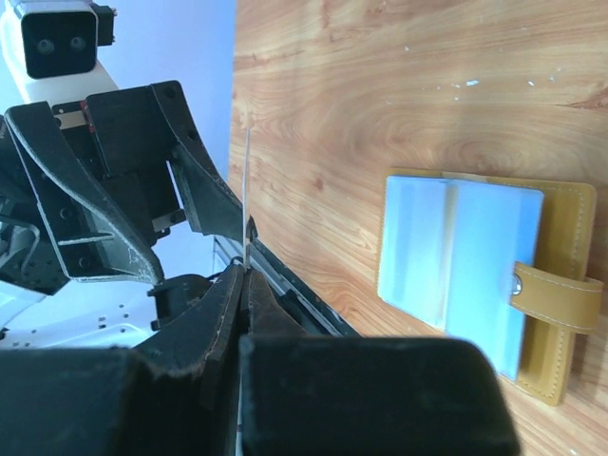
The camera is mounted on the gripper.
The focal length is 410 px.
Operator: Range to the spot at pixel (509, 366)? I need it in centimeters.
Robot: 20.6 centimeters
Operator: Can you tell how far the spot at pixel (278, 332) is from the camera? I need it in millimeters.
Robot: 87 millimeters
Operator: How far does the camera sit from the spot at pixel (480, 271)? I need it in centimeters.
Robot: 22.4 centimeters
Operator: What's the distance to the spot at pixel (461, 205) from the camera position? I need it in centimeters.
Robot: 24.3 centimeters
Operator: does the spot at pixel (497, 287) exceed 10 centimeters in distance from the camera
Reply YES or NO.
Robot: YES
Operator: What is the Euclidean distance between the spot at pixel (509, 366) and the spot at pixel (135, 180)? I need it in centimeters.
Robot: 23.0 centimeters
